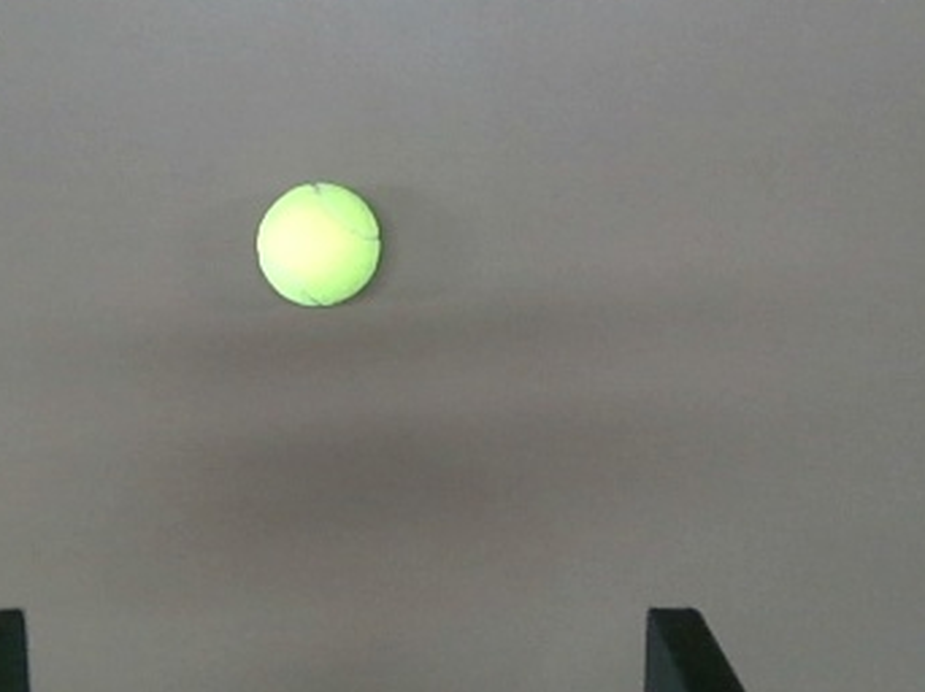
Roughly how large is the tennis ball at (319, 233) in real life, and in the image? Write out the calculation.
True span ≈ 6.7 cm
Opposite edges: (319, 182), (319, 306)
Apparent span = 306 − 182 = 124 px
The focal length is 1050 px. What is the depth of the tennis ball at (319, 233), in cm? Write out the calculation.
Depth = focal length × true span / apparent span = 1050 × 6.7 / 124 = 56.7 cm
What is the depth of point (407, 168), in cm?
59.0
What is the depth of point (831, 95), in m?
0.580
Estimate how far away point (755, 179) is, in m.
0.588
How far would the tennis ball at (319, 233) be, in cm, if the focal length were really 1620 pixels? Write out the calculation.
Depth = focal length × true span / apparent span = 1620 × 6.7 / 124 = 87.5 cm
